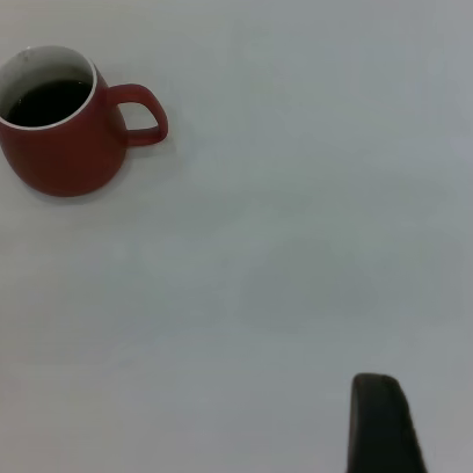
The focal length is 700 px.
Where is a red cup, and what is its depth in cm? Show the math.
Position in the image: (71, 157)
Edge pixels: (22, 53), (115, 173)
Apparent span = √((115 − 22)² + (173 − 53)²) = 152 px
True span ≈ 11.1 cm
Depth = focal length × true span / apparent span = 700 × 11.1 / 152 = 51.1 cm
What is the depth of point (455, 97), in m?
0.596
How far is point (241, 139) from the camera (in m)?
0.580
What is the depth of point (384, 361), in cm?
48.6
